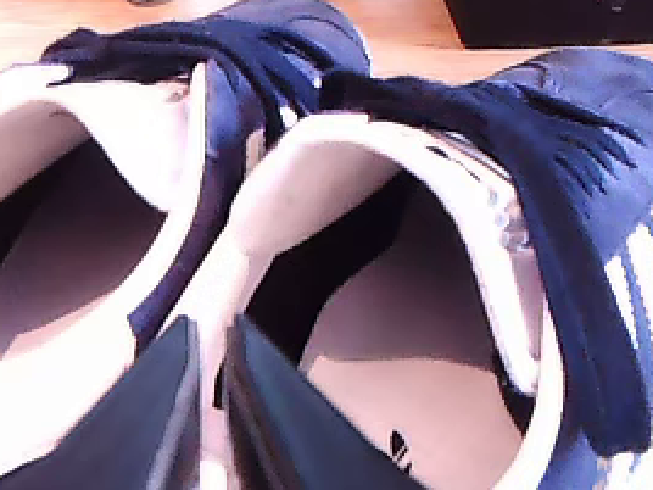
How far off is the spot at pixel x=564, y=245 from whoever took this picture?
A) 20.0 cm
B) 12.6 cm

A

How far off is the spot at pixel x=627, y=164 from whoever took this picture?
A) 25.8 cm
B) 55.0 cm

A

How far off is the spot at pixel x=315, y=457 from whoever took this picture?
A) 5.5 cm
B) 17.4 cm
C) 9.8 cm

C

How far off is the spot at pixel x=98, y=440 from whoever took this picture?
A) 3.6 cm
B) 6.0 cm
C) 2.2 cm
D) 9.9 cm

D

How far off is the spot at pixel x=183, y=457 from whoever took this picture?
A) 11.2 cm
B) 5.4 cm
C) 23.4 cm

A

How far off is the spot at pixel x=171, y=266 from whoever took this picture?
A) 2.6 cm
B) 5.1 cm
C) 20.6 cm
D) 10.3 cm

C

